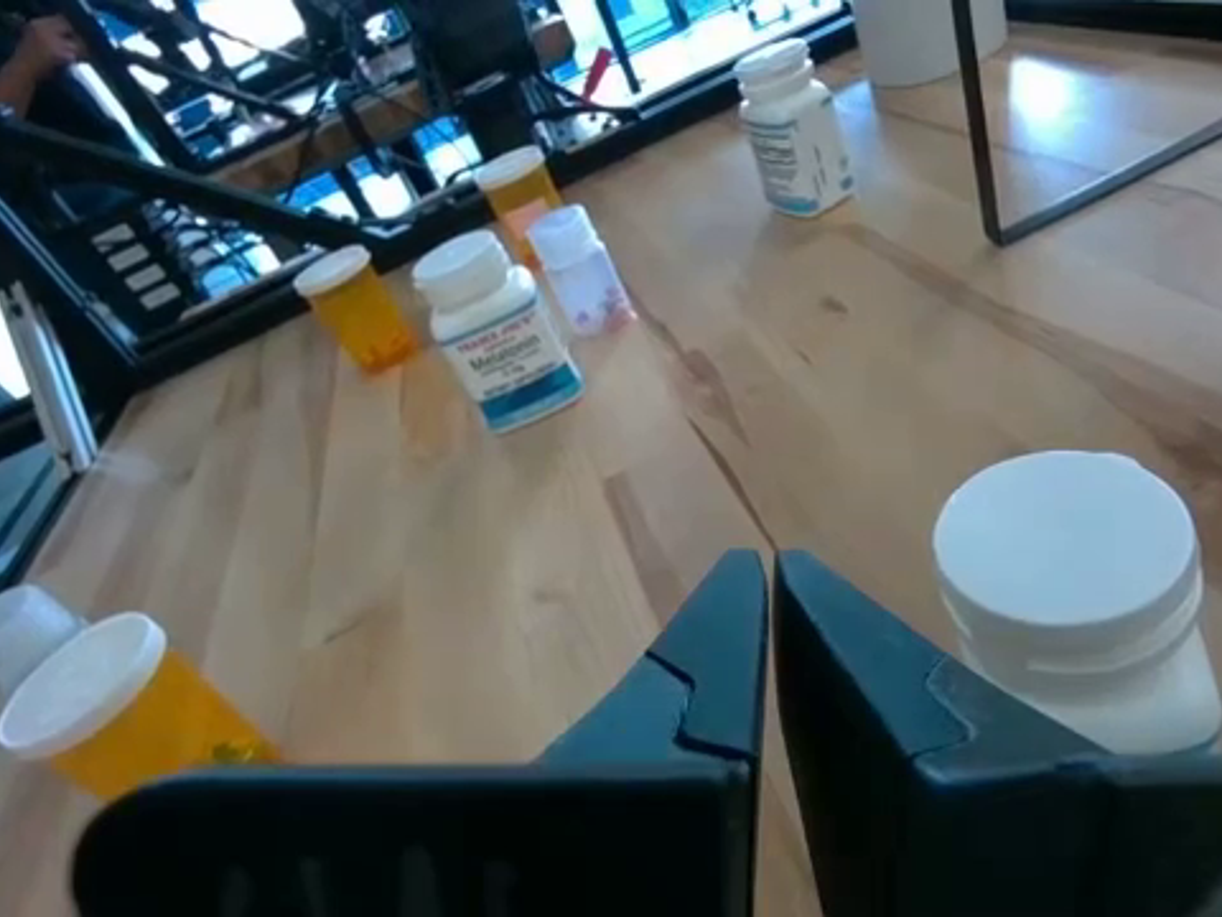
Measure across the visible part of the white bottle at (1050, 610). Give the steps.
Real size ≈ 3.5 cm
Edge pixels: (955, 624), (1202, 588)
Apparent size = sqrt((1202 - 955)^2 + (624 - 588)^2) = 250 px
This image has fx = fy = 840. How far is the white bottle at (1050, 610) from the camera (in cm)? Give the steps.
Distance = focal length * real size / apparent size = 840 * 3.5 / 250 = 11.8 cm
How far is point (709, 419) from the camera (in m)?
0.342
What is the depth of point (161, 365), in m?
0.647
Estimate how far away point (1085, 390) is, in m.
0.276
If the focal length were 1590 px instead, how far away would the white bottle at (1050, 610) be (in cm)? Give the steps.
Distance = focal length * real size / apparent size = 1590 * 3.5 / 250 = 22.3 cm
